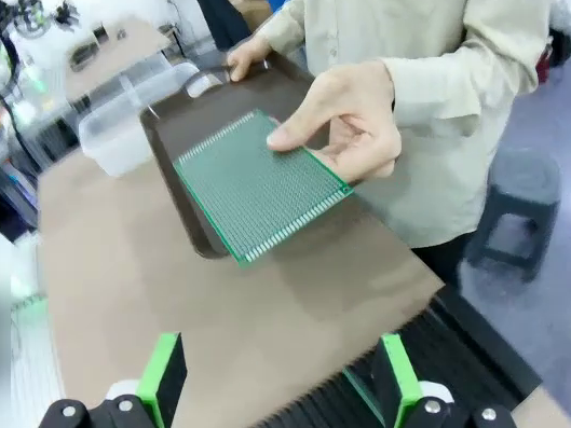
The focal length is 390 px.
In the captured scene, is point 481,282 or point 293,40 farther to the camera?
point 481,282

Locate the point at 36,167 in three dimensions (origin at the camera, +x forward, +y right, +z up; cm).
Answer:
(175.2, -132.3, 26.7)

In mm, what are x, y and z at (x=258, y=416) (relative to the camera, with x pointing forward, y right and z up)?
(444, -33, -258)

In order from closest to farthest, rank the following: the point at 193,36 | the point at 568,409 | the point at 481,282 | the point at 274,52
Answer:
1. the point at 274,52
2. the point at 568,409
3. the point at 481,282
4. the point at 193,36

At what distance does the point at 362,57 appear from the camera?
1.687ft

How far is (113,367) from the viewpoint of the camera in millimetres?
533

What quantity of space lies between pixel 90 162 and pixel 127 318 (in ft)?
1.72

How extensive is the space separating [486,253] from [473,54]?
1.24 meters

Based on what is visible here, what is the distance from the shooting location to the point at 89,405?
495mm

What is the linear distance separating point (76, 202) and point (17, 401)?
504mm

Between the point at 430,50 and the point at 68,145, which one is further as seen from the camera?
the point at 68,145

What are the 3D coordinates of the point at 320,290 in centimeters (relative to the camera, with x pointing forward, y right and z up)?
(54.7, 5.0, -11.0)

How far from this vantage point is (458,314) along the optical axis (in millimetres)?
428

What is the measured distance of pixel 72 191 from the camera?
2.826 ft

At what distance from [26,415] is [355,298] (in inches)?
29.90

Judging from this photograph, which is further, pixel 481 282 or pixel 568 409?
pixel 481 282

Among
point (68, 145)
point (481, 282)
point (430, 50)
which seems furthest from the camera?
point (68, 145)

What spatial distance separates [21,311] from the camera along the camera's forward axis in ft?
2.74

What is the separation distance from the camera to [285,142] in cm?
28.5

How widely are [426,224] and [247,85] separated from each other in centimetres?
40.1

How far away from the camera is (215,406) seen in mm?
463

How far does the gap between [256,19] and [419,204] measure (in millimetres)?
2792

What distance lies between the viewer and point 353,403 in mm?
413
